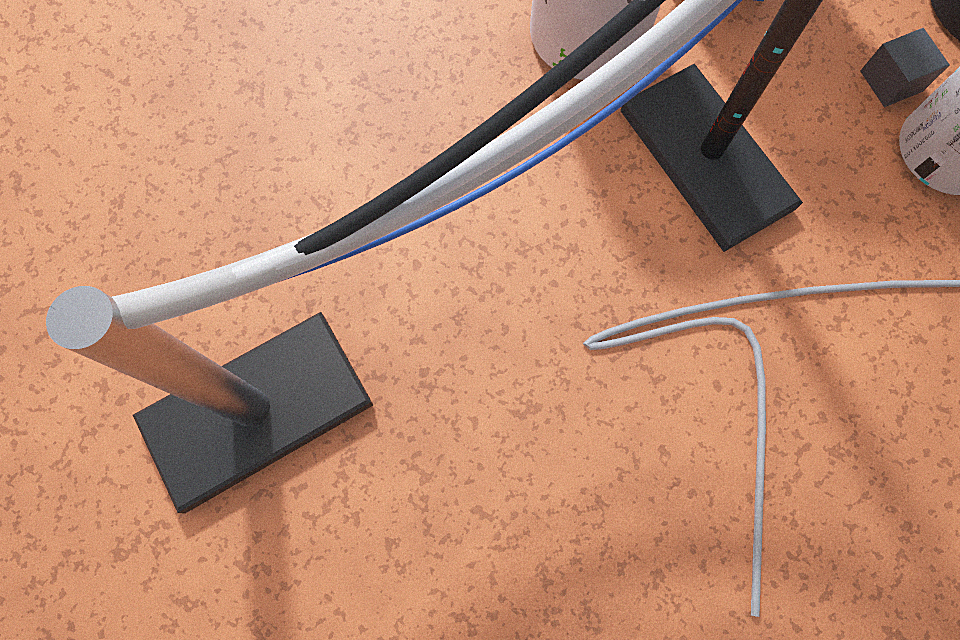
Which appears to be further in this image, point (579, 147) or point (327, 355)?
point (579, 147)

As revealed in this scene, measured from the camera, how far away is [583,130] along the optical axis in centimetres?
31.5

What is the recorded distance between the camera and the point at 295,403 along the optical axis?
0.407m

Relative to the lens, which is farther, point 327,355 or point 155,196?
point 155,196

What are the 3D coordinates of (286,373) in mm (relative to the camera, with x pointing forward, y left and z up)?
(411, 109, -30)

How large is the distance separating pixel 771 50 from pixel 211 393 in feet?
1.007

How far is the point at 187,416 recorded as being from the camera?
405mm

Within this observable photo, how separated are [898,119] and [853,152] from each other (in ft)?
0.133

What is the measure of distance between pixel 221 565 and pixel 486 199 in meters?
0.262

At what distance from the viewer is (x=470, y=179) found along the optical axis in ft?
0.947

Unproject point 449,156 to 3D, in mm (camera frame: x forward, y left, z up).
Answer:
(271, 11, 61)

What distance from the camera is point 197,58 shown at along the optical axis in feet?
1.594

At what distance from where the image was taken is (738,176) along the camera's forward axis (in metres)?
0.445

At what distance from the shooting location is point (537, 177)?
0.462 m

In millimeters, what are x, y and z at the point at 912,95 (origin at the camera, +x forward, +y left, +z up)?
(476, -283, 147)

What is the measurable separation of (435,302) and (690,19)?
222 millimetres

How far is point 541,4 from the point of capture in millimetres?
438

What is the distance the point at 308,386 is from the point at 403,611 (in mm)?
133

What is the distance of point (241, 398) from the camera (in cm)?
35.9

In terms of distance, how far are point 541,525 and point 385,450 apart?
3.82 inches
